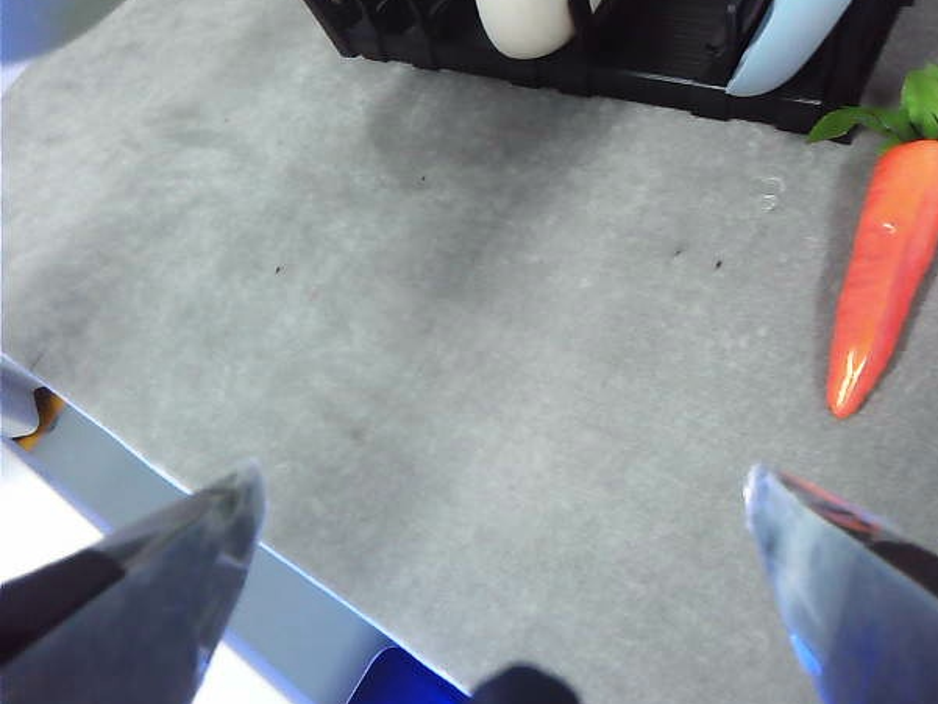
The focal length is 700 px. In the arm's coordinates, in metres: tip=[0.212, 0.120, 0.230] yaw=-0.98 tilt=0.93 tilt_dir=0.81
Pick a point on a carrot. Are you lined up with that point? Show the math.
Carrot: pixel (887, 273)
Spot straight below the gripper: (646, 644)
Error right in the image ≈ 0.128 m
Error up in the image ≈ 0.150 m
Image right, in the arm's axes = (cos(yaw), sin(yaw)) = (cos(-0.98), sin(-0.98)) = (0.557, -0.830)
Image up, in the arm's axes = (-sin(yaw), cos(yaw)) = (0.830, 0.557)
Move = error right · image right + error up · image up = 0.128 · (0.557, -0.830) + 0.150 · (0.830, 0.557) = (0.196, -0.023) m
Goal = tip + move = (0.212, 0.120) + (0.196, -0.023) = (0.408, 0.097) m
Length of the move = √(0.196² + (-0.023)²) = 0.197 m
Lined up (within 0.02 m)? 0.197 ≥ 0.02, so no
